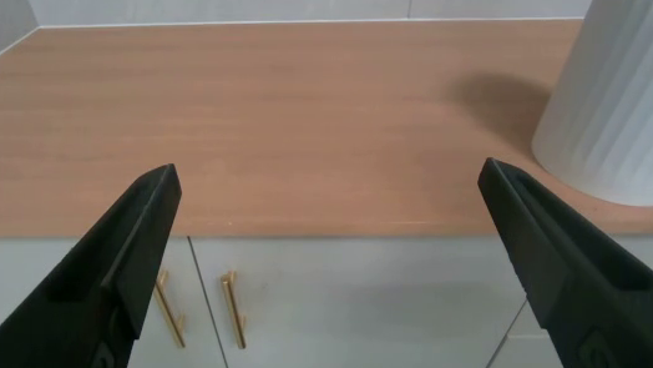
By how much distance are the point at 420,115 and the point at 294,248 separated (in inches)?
10.28

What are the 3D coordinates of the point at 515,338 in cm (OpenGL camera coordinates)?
(26.5, -21.8, -58.1)

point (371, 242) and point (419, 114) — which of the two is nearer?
point (371, 242)

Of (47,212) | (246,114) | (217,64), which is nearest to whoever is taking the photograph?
(47,212)

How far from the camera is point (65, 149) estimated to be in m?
0.480

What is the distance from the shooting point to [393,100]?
587mm

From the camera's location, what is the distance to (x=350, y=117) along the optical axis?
21.49 inches

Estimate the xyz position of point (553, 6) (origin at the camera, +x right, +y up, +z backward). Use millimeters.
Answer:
(464, 362, -864)

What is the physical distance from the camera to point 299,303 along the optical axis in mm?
498

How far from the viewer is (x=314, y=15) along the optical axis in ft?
2.790

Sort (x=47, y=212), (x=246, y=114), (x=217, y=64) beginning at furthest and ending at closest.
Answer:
(x=217, y=64) → (x=246, y=114) → (x=47, y=212)

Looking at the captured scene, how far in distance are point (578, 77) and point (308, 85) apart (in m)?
0.351

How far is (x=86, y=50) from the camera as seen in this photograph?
2.410 ft

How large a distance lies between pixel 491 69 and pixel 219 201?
50.4cm

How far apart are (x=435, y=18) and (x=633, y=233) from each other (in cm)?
60.3

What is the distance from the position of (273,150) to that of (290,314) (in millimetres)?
211

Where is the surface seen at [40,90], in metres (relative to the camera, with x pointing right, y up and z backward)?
(-0.444, 0.145, -0.603)

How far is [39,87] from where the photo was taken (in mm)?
611

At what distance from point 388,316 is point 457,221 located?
7.59 inches

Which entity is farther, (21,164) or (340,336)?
(340,336)

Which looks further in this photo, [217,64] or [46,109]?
[217,64]

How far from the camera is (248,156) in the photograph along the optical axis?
18.56 inches

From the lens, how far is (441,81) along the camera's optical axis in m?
0.638
